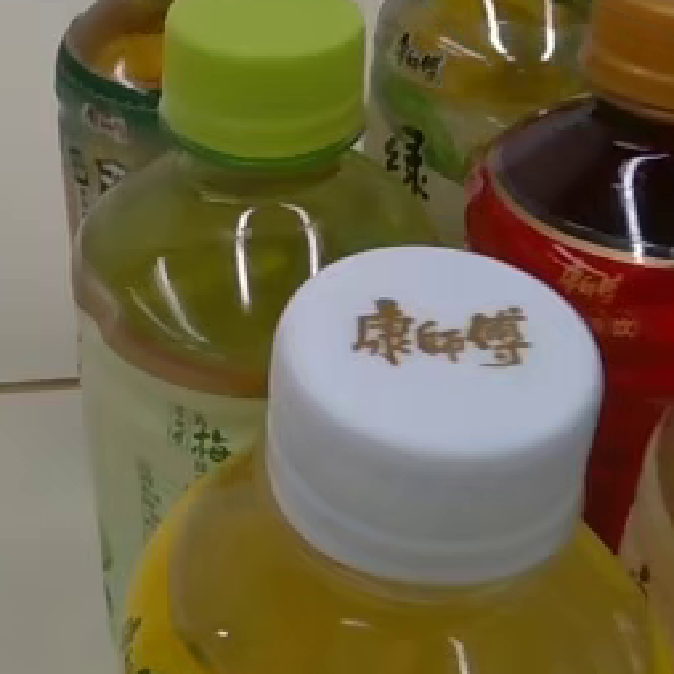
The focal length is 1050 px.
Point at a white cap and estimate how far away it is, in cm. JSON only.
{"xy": [431, 372], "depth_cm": 8.9}
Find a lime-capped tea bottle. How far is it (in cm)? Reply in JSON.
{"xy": [195, 253], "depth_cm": 15.4}
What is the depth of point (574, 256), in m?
0.165
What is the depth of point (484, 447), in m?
0.083
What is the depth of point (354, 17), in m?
0.152
